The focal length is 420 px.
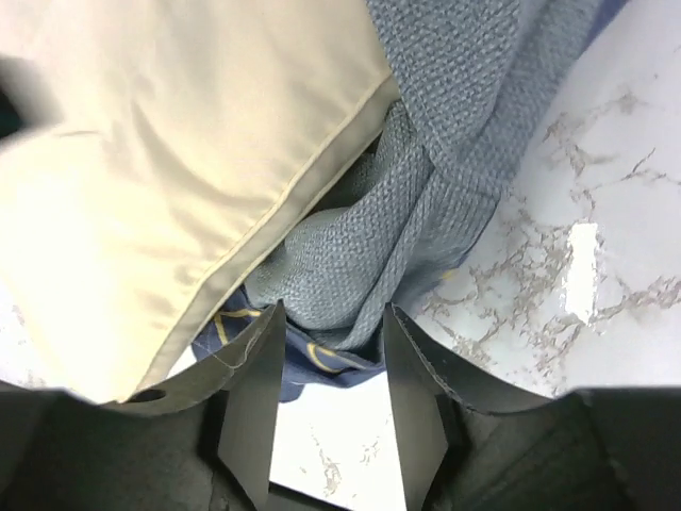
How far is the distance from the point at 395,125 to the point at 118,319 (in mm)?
159

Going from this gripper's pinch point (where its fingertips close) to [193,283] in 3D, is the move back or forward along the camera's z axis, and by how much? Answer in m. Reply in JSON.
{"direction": "forward", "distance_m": 0.038}

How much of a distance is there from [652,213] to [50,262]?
293 millimetres

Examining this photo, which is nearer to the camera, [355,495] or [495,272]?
[495,272]

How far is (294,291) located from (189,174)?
0.067 meters

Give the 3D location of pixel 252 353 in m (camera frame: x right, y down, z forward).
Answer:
(-0.020, 0.023, 0.098)

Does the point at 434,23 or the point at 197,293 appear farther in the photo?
the point at 197,293

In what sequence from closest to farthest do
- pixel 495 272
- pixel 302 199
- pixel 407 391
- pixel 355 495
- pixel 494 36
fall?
pixel 407 391, pixel 494 36, pixel 302 199, pixel 495 272, pixel 355 495

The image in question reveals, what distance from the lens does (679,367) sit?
182 mm

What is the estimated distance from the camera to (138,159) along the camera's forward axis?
0.583 ft

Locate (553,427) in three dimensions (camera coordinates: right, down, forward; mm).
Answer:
(19, 15, 37)

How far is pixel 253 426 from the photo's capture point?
0.089 m

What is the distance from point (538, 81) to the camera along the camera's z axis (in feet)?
0.457

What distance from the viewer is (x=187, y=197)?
0.171 metres

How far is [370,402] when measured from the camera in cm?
24.8

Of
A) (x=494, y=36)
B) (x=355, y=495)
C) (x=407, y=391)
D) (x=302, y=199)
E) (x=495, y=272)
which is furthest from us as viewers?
(x=355, y=495)

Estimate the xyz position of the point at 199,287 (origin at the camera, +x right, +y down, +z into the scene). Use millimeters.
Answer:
(-64, 14, 190)

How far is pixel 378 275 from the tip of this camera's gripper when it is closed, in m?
0.038

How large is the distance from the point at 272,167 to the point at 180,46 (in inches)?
2.34

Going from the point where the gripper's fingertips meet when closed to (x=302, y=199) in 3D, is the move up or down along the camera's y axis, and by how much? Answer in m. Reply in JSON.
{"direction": "up", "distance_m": 0.044}

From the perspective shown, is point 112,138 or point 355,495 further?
point 355,495

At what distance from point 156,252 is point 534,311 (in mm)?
181

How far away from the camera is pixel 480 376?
0.084 m

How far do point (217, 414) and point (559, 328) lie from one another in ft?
0.606

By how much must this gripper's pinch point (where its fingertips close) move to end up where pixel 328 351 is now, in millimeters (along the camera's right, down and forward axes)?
(-3, 22, 38)

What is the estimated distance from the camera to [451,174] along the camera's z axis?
15.0 cm

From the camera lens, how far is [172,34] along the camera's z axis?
160 millimetres
